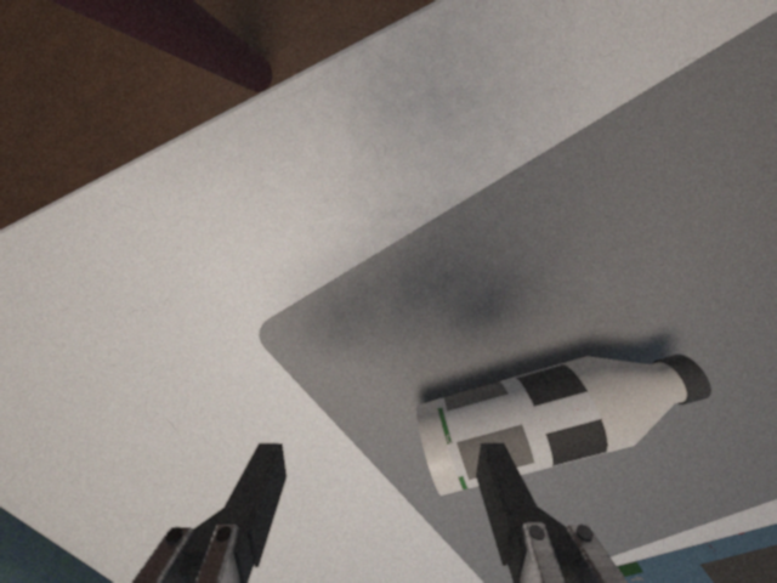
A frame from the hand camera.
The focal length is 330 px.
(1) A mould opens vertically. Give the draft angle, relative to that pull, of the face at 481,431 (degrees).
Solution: 38
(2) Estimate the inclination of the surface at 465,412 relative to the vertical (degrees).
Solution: 10
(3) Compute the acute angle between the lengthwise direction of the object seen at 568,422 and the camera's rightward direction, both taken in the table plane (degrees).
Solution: 19
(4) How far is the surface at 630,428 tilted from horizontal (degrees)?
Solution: 11
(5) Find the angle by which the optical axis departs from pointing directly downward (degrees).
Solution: 24
